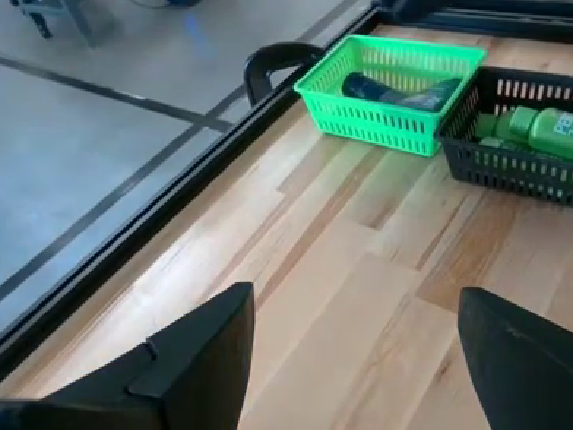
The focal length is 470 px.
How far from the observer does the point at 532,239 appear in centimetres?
34.1

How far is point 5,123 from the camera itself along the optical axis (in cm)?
265.9

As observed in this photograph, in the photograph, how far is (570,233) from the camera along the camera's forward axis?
13.26 inches

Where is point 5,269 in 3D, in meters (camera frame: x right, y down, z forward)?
(-1.032, 0.203, 1.787)

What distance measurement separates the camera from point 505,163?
0.350m

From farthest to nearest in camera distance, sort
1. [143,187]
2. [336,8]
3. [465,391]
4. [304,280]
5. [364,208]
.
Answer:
[336,8] > [143,187] > [364,208] > [304,280] > [465,391]

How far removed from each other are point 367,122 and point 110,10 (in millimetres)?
3728

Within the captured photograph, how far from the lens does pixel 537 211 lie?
35.8 centimetres

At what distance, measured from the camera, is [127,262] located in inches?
16.72

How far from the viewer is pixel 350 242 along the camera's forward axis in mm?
382

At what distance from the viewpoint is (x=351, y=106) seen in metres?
0.429

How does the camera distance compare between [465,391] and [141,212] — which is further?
[141,212]

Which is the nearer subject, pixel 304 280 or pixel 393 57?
pixel 304 280

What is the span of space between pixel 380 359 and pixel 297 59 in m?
0.378

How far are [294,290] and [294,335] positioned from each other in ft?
0.128

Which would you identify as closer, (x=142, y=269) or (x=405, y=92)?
(x=142, y=269)

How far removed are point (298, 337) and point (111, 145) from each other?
214.2cm

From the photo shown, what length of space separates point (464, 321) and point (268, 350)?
0.803ft

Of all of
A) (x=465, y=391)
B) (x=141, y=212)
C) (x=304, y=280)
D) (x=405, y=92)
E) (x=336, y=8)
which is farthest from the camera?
(x=336, y=8)

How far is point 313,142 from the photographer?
0.487 meters

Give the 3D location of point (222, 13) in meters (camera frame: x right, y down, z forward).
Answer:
(-0.410, -1.308, 3.158)

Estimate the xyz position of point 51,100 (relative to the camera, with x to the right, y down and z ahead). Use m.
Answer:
(-1.315, -0.643, 2.756)

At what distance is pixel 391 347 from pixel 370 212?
128mm
